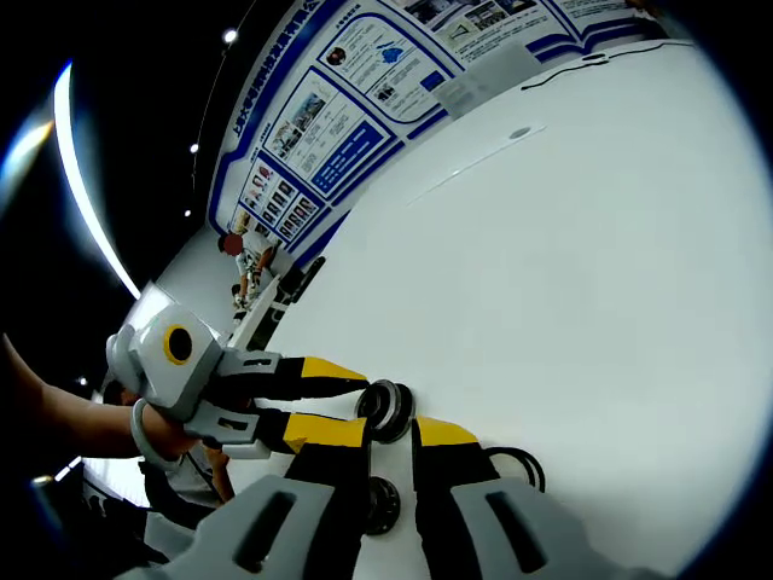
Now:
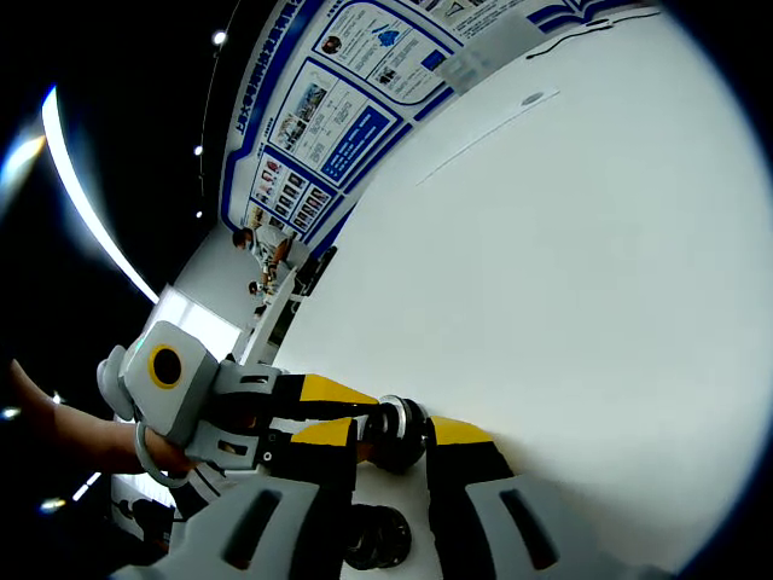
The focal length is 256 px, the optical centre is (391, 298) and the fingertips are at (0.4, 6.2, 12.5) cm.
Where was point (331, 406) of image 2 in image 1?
[327, 382]
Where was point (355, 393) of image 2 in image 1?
[349, 372]
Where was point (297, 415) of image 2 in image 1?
[296, 394]
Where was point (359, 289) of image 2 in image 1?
[349, 295]
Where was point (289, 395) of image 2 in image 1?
[289, 376]
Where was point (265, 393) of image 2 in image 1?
[268, 373]
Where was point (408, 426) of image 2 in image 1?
[398, 408]
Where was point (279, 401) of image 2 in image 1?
[280, 381]
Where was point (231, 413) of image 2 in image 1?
[232, 394]
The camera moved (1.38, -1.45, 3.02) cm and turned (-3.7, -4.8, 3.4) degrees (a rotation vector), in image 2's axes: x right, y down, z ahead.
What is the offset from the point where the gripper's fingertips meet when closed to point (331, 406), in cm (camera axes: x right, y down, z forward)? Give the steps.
In image 1: (327, 382)
Lens distortion: small
Corrected for the turn = (327, 382) rotated by (3.7, 4.8, -3.4) degrees = (355, 366)
Parallax in y = 366 − 406 = -40 px
Pixels from centre = 366 − 298 = 68 px
Depth = (focal length × move down − pixels from centre × move ahead) / parallax = (256 × (-1.45) − 68 × 3.02) / (-40) = (-371.2 − 205.36) / (-40) = -576.56 / (-40) = 14.4 cm
Right of the camera ≈ -3.7 cm
Down from the camera ≈ 6.6 cm
From the fingertips = (right, down, depth) − fingertips = (-3.7, 6.6, 14.4) − (0.4, 6.2, 12.5) = (-4.1, 0.4, 1.9) cm
Between the fingers? no
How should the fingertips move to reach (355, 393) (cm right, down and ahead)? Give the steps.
In image 1: (349, 372)
Lens distortion: small
Corrected for the turn = (349, 372) rotated by (3.7, 4.8, -3.4) degrees = (375, 355)
Parallax in y = 355 − 393 = -38 px
Pixels from centre = 355 − 298 = 57 px
Depth = (focal length × move down − pixels from centre × move ahead) / parallax = (256 × (-1.45) − 57 × 3.02) / (-38) = (-371.2 − 172.14) / (-38) = -543.34 / (-38) = 14.3 cm
Right of the camera ≈ -2.1 cm
Down from the camera ≈ 5.6 cm
From the fingertips = (right, down, depth) − fingertips = (-2.1, 5.6, 14.3) − (0.4, 6.2, 12.5) = (-2.5, -0.6, 1.8) cm
Between the fingers? no
